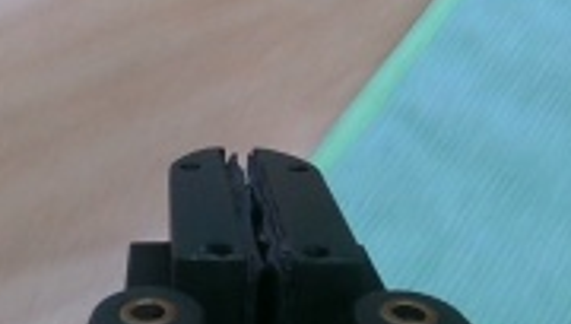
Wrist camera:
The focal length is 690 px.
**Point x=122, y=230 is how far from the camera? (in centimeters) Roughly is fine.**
16

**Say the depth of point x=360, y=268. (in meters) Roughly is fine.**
0.09

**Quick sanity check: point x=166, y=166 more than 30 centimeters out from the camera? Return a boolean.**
false

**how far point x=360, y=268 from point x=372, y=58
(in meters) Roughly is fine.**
0.12

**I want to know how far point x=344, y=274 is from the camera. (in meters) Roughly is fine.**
0.08

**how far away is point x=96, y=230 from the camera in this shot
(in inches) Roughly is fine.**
6

